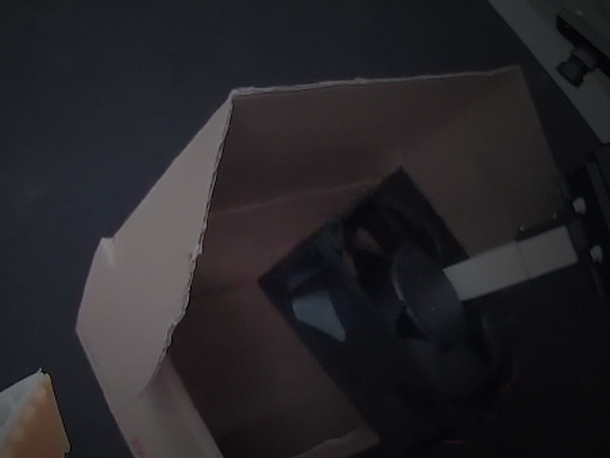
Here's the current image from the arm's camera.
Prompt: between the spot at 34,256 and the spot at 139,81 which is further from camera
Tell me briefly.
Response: The spot at 139,81 lies farther out.

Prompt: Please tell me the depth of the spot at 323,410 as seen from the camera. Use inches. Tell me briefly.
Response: Around 17.1 inches.

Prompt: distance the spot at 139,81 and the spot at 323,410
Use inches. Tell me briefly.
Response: I get 10.8 inches.

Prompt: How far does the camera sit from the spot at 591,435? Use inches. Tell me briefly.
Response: Roughly 20.5 inches.

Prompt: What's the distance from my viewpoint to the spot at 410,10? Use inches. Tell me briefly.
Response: I'd say 30.7 inches.

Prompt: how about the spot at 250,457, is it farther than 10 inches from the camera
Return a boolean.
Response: True

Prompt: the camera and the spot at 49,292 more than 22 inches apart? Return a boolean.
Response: False

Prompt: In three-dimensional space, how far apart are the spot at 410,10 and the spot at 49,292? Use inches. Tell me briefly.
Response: They're about 21.1 inches apart.

